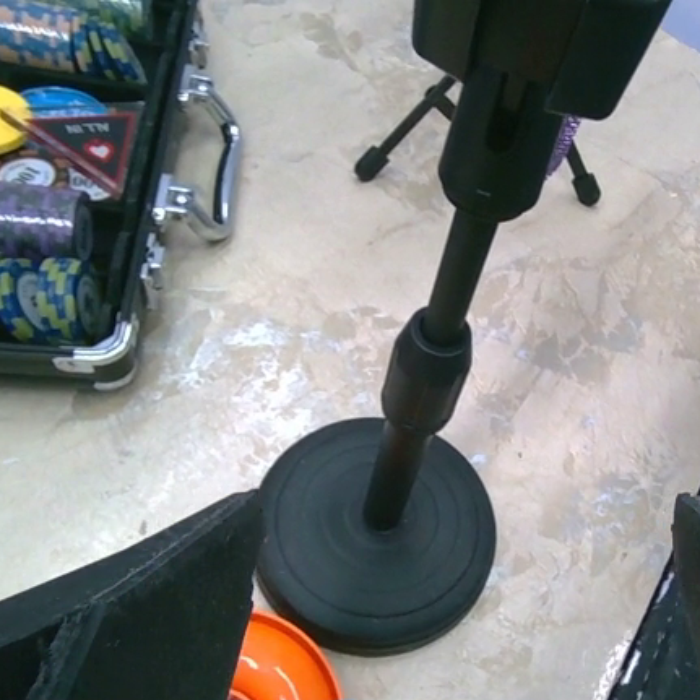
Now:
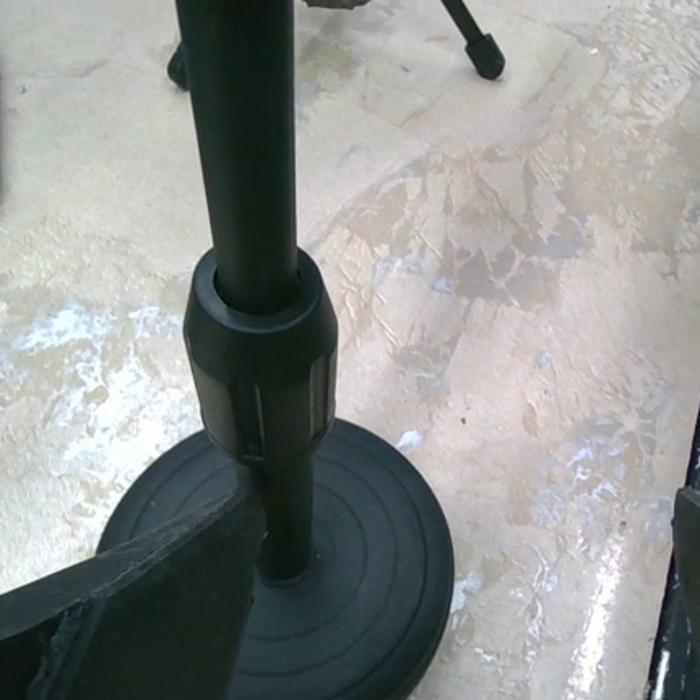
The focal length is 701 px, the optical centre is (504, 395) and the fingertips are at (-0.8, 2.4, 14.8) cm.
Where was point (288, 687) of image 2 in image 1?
[370, 599]
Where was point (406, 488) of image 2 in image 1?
[472, 491]
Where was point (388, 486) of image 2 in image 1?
[460, 487]
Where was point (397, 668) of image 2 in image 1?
[442, 609]
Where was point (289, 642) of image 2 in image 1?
[377, 568]
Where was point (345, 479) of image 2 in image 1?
[431, 475]
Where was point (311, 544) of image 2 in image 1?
[403, 511]
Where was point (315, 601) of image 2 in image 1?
[399, 548]
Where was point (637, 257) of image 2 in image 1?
[675, 360]
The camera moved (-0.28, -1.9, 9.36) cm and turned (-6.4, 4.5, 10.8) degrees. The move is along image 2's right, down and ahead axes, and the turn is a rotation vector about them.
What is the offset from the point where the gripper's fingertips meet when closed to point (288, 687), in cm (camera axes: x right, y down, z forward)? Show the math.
Match in image 1: (370, 599)
Lens distortion: small
Without the rotation = (370, 599) rotated by (6.4, -4.5, -10.8) degrees = (350, 545)
Disparity in y = 545 - 687 = -142 px
Pixels from centre = 545 - 395 = 150 px
Depth = (focal length × move down - pixels from centre × move ahead) / disparity = (701 × (-1.9) - 150 × 9.36) / (-142) = (-1331.9 - 1404) / (-142) = -2735.9 / (-142) = 19.3 cm
Right of the camera = (x - centre x) × depth / focal length = (288 - 504) × 19.3 / 701 = -5.9 cm
Down from the camera = (y - centre y) × depth / focal length = (687 - 395) × 19.3 / 701 = 8.0 cm
Offset = (right, down, depth) - fingertips = (-5.9, 8.0, 19.3) - (-0.8, 2.4, 14.8) = (-5.1, 5.6, 4.5) cm
Between the fingers? no
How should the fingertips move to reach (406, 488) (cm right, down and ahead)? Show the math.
Match in image 1: (472, 491)
Lens distortion: small
Without the rotation = (472, 491) rotated by (6.4, -4.5, -10.8) degrees = (429, 422)
Disparity in y = 422 - 488 = -66 px
Pixels from centre = 422 - 395 = 27 px
Depth = (focal length × move down - pixels from centre × move ahead) / disparity = (701 × (-1.9) - 27 × 9.36) / (-66) = (-1331.9 - 252.72) / (-66) = -1584.62 / (-66) = 24.0 cm
Right of the camera = (x - centre x) × depth / focal length = (406 - 504) × 24.0 / 701 = -3.4 cm
Down from the camera = (y - centre y) × depth / focal length = (488 - 395) × 24.0 / 701 = 3.2 cm
Offset = (right, down, depth) - fingertips = (-3.4, 3.2, 24.0) - (-0.8, 2.4, 14.8) = (-2.6, 0.8, 9.2) cm
Between the fingers? no
